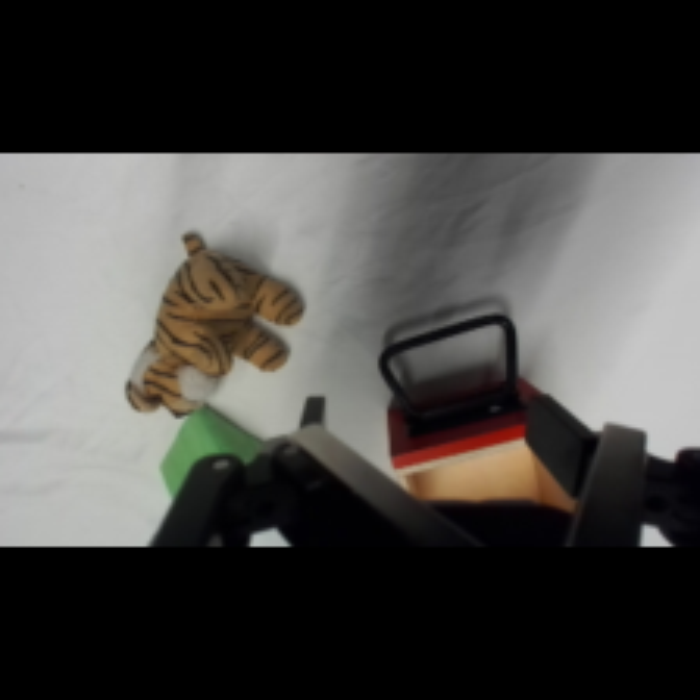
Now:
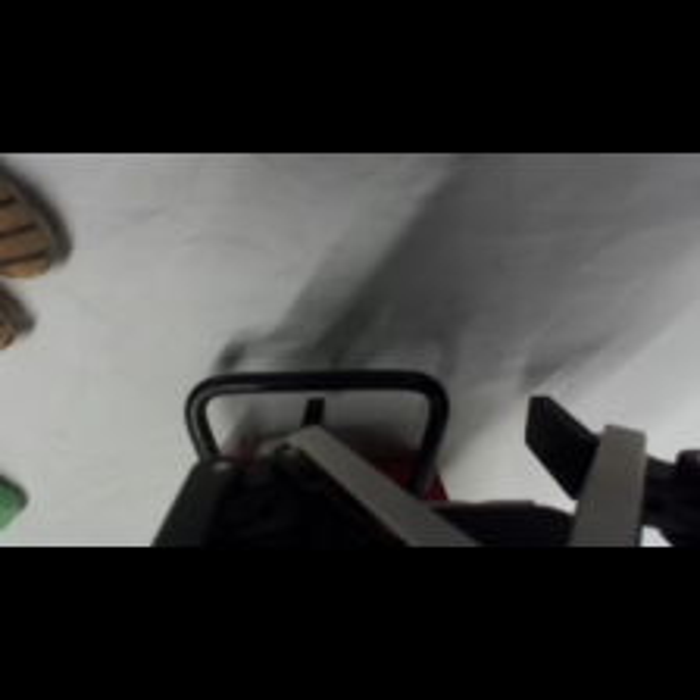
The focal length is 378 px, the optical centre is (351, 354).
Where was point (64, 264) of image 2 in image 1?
[303, 315]
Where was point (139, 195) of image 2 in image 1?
[333, 273]
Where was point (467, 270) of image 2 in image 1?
[497, 257]
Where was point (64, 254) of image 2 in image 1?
[303, 310]
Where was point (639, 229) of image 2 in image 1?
[581, 208]
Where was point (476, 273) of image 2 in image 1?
[502, 257]
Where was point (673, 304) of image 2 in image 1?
[621, 239]
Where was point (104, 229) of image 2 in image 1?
[319, 293]
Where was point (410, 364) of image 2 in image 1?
[483, 317]
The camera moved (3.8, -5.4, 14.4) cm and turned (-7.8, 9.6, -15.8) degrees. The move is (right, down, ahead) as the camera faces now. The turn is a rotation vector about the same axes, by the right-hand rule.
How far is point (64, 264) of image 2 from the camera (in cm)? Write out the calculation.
Match in image 1: (303, 315)
Lens distortion: small
Corrected for the turn = (303, 315) rotated by (7.8, -9.6, 15.8) degrees = (256, 239)
Shift in x = 256 − 64 = 192 px
Pixels from centre = 256 − 351 = -95 px
Depth = (focal length × move right − pixels from centre × move ahead) / shift = (378 × 3.8 − (-95) × 14.4) / 192 = (1436.4 − (-1368)) / 192 = 2804.4 / 192 = 14.6 cm
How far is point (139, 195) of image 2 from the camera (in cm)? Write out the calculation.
Match in image 1: (333, 273)
Lens distortion: small
Corrected for the turn = (333, 273) rotated by (7.8, -9.6, 15.8) degrees = (299, 205)
Shift in x = 299 − 139 = 160 px
Pixels from centre = 299 − 351 = -52 px
Depth = (focal length × move right − pixels from centre × move ahead) / shift = (378 × 3.8 − (-52) × 14.4) / 160 = (1436.4 − (-748.8)) / 160 = 2185.2 / 160 = 13.7 cm
